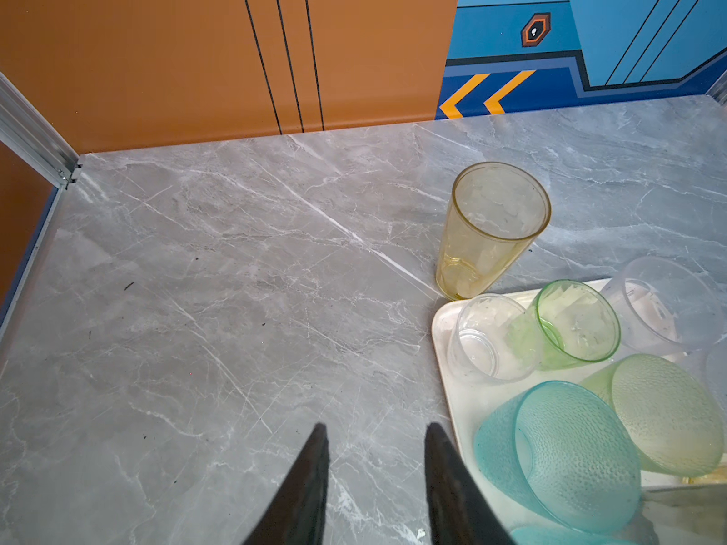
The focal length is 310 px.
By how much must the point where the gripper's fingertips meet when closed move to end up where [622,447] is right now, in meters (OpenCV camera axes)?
(0.162, 0.055, 0.094)

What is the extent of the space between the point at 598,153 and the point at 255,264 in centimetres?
55.6

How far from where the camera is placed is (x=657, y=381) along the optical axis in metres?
0.221

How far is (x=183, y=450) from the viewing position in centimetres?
30.0

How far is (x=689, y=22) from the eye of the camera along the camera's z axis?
1.540 ft

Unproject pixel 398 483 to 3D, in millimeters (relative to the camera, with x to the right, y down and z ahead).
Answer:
(33, 181, 283)

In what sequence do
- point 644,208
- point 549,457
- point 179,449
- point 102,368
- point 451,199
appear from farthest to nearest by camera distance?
point 644,208, point 102,368, point 179,449, point 451,199, point 549,457

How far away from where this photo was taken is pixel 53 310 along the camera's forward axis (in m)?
0.368

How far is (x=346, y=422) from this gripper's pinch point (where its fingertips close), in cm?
23.1

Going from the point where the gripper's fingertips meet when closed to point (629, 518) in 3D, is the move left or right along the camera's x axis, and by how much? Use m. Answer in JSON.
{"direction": "right", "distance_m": 0.152}

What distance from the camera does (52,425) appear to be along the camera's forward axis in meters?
0.313

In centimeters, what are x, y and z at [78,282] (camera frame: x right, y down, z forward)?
(-34.0, 1.1, 38.4)

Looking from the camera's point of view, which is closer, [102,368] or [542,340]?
[542,340]

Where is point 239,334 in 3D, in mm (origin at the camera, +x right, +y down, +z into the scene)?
(-137, 64, 351)

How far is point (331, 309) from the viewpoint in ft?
1.189

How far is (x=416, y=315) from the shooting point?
1.170 feet

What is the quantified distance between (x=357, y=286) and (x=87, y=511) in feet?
1.006

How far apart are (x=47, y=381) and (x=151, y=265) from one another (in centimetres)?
14.2

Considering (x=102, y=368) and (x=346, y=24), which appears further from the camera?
(x=346, y=24)

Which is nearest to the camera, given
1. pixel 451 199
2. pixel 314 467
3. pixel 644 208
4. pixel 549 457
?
pixel 314 467

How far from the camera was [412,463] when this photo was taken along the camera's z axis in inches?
11.42

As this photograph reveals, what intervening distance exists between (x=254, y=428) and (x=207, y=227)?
0.250m

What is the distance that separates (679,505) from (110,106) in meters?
0.727

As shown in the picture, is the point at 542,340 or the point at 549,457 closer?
the point at 549,457

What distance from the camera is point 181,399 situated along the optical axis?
0.321m

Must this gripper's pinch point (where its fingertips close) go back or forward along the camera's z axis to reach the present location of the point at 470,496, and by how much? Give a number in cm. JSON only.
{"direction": "back", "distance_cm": 2.9}

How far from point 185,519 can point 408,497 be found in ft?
0.638
